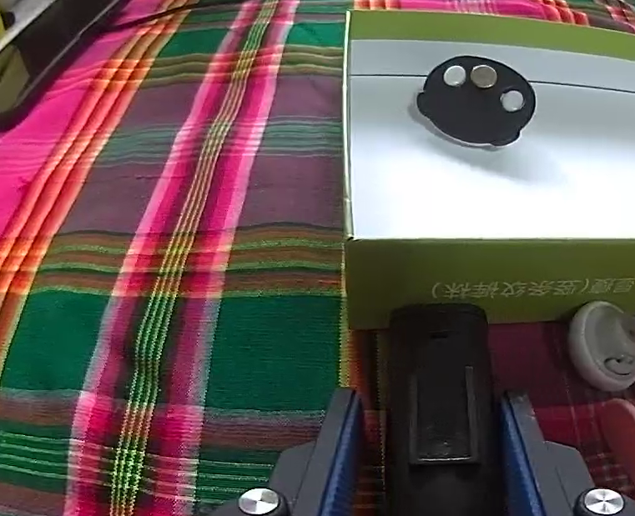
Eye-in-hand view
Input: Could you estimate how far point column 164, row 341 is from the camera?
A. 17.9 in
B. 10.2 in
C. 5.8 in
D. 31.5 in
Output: C. 5.8 in
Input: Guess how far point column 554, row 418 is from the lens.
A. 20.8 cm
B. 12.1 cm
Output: B. 12.1 cm
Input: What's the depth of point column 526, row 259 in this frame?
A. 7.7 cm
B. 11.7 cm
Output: B. 11.7 cm
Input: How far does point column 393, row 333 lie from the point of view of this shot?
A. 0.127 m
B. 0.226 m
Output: A. 0.127 m
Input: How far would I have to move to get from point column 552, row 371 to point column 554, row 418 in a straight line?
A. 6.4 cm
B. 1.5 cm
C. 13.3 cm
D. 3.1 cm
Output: B. 1.5 cm
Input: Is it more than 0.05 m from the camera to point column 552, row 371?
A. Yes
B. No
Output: A. Yes
